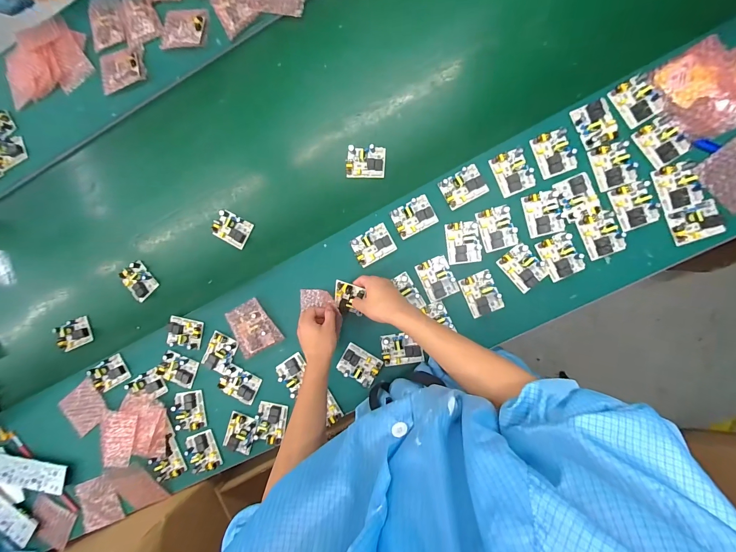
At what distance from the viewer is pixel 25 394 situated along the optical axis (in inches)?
33.89

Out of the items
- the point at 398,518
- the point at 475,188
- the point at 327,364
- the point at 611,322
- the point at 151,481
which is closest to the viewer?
the point at 398,518

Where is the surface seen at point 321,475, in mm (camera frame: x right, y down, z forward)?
(-49, 211, 351)

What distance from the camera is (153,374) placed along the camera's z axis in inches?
30.37

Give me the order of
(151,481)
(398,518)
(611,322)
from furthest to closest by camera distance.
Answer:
1. (611,322)
2. (151,481)
3. (398,518)

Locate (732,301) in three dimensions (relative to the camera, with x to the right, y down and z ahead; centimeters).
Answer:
(139.5, 9.7, 126.4)

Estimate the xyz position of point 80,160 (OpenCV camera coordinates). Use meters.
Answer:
(-0.735, -0.294, 0.844)

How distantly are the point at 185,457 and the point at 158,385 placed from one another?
0.577 ft

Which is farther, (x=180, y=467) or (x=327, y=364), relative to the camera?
(x=180, y=467)

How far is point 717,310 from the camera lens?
4.192 feet

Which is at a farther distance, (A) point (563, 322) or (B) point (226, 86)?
(A) point (563, 322)

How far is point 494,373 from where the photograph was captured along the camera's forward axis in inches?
16.39

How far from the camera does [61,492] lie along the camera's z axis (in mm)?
808

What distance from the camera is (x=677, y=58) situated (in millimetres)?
602

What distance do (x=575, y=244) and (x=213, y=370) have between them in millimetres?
798

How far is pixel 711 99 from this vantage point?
58.9 centimetres

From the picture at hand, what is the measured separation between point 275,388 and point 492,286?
507 mm

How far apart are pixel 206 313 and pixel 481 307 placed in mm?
606

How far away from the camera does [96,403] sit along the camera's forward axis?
31.46 inches

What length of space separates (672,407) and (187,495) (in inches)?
66.76

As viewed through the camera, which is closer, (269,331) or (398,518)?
(398,518)

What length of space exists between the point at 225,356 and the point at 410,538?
59.9cm

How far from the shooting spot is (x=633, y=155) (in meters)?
0.617
